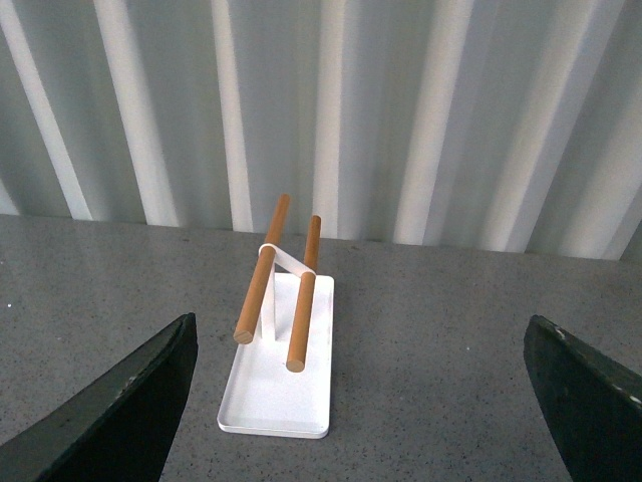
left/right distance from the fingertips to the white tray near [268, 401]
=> The off-center distance of the white tray near [268, 401] from the gripper centerline is 6.1 centimeters left.
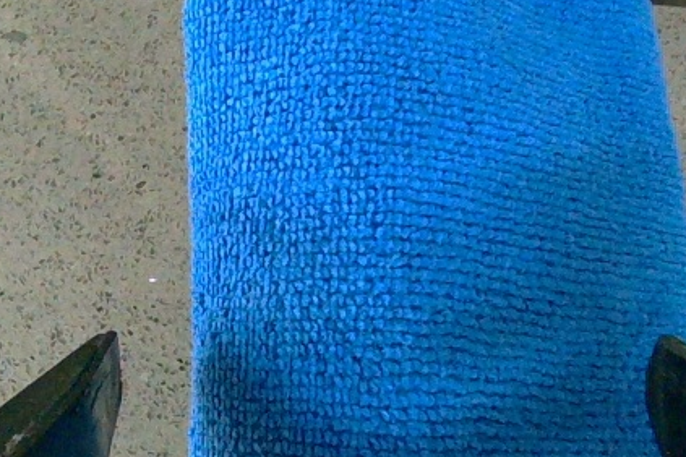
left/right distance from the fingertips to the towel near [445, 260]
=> The off-center distance of the towel near [445, 260] from the gripper centerline is 1.1 centimeters right.
